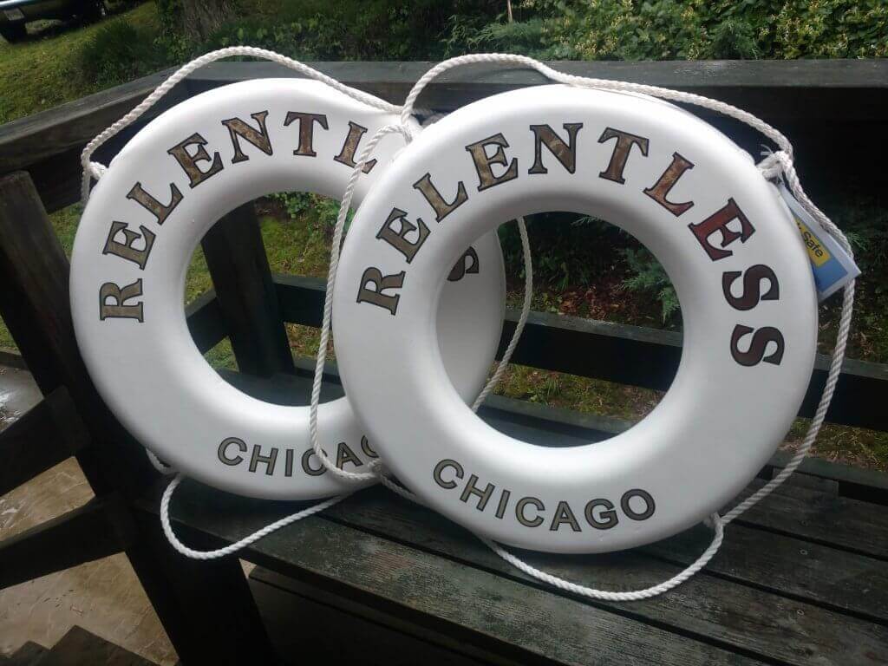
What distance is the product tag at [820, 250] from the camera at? Close to 1.29 m.
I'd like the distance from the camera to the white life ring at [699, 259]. It's about 1.28 m away.
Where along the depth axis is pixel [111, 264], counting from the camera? I'd say 1.45 m.
